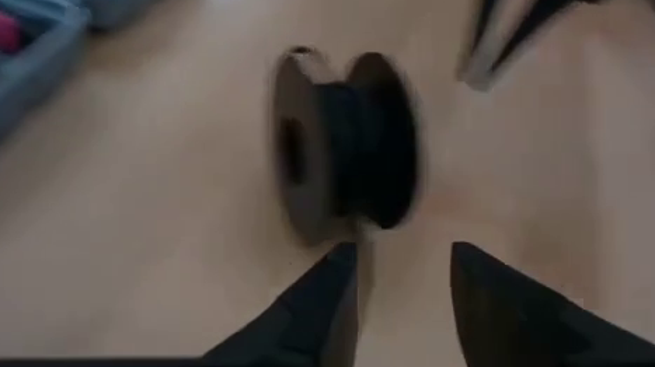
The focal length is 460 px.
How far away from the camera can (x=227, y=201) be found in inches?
7.47

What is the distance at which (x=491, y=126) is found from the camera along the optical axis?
257 mm

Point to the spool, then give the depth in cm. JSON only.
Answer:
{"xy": [338, 158], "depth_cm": 14.3}

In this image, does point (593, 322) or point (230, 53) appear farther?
point (230, 53)

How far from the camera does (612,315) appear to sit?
18.6 cm

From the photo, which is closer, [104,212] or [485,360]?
[485,360]

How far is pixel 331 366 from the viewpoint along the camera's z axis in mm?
70

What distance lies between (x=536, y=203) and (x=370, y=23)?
16.4cm

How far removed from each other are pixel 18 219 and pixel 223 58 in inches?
5.01

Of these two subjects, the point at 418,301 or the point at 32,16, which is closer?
the point at 418,301

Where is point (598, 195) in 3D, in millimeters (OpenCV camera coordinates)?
(147, 6, 235)

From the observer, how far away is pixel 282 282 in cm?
17.0

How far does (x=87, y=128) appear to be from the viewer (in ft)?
0.660

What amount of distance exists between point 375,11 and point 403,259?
0.662ft

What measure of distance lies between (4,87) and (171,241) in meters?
0.084

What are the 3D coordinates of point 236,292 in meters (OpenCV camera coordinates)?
(-0.032, 0.039, 0.164)

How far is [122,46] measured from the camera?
0.241m

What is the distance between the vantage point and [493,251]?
0.647 feet
